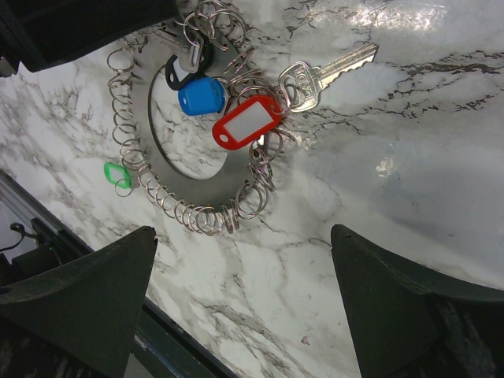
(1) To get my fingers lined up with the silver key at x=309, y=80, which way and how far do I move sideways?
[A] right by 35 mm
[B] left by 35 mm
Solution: [A] right by 35 mm
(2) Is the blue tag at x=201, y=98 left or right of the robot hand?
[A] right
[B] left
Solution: [B] left
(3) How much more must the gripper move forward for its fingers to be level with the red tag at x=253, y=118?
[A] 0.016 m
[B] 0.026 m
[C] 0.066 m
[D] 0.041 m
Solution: [C] 0.066 m
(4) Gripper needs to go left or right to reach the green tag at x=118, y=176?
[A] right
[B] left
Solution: [B] left
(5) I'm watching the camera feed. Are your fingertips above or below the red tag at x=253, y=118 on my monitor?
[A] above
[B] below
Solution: [B] below
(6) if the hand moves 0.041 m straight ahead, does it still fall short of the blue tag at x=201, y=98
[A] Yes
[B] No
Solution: [A] Yes
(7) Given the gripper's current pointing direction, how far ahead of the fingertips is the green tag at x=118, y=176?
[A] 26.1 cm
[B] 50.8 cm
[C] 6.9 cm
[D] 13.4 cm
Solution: [D] 13.4 cm
